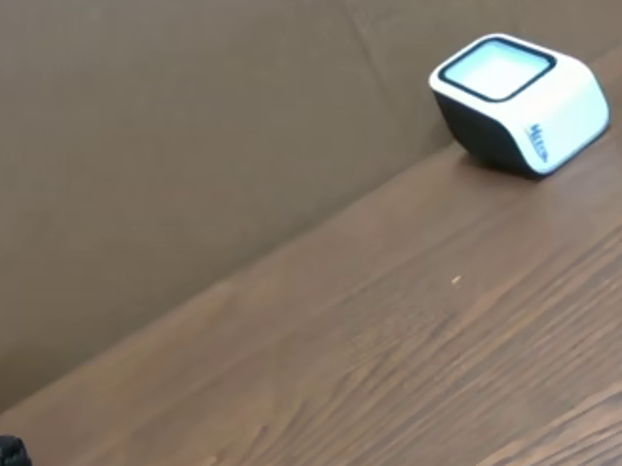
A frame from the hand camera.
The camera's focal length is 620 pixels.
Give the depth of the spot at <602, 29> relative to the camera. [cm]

62.3 centimeters

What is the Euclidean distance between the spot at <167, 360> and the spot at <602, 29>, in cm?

54.3 centimeters

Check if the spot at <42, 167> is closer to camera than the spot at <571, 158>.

no

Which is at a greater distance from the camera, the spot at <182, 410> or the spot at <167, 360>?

the spot at <167, 360>

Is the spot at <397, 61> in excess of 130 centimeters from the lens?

no

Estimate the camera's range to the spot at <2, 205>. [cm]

60.7 centimeters

